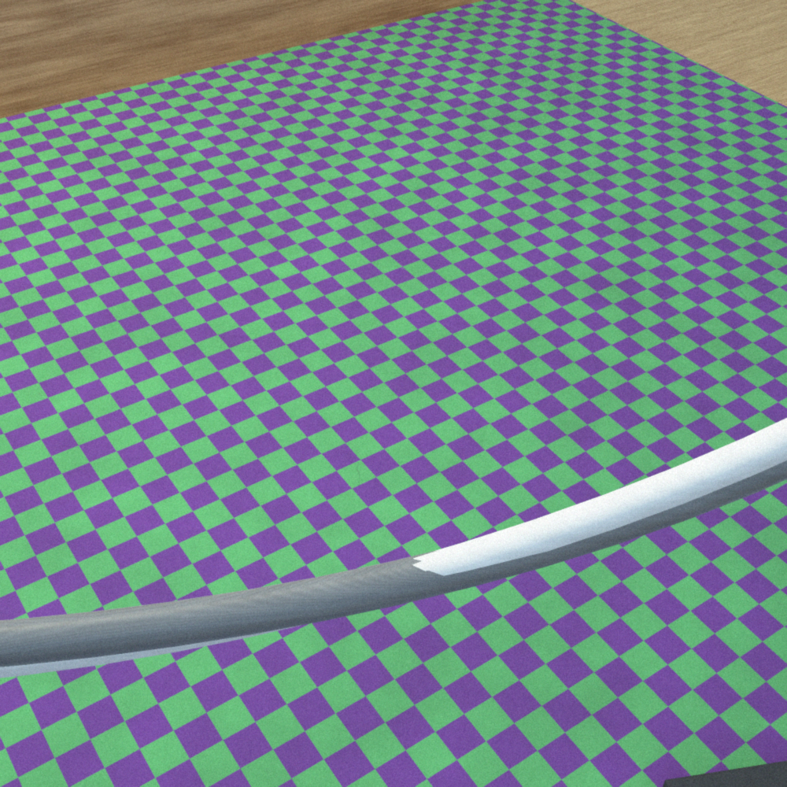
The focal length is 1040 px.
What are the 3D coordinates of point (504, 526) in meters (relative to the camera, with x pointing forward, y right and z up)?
(0.616, 0.066, -0.079)

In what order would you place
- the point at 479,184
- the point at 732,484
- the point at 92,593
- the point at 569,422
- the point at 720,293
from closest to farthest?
the point at 732,484, the point at 92,593, the point at 569,422, the point at 720,293, the point at 479,184

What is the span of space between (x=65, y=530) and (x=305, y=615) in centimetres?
35.6

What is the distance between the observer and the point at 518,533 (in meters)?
0.292

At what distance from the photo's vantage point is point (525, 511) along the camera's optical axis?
625mm

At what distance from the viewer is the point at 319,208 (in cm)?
87.6

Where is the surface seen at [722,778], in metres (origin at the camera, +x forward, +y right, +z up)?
(0.484, 0.153, -0.180)

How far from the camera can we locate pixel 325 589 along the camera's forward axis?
29.2cm

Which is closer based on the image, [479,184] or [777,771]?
[777,771]

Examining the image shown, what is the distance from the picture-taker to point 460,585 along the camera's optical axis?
29.3cm

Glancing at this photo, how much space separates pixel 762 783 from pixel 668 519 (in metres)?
0.259

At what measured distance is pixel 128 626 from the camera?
0.936ft

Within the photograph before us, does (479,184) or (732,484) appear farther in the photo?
(479,184)

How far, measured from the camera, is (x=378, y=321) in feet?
2.499

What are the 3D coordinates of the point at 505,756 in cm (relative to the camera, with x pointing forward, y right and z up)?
(50.5, 5.5, -17.7)

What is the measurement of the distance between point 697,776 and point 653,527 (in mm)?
249

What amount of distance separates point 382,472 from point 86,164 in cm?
45.7

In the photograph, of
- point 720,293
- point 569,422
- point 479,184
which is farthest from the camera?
point 479,184

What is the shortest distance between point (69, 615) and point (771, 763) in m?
0.356

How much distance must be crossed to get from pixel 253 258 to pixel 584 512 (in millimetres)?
570

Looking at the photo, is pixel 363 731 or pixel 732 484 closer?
pixel 732 484

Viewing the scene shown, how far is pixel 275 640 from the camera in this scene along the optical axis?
0.552 m

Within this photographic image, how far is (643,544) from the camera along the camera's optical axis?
1.996 ft
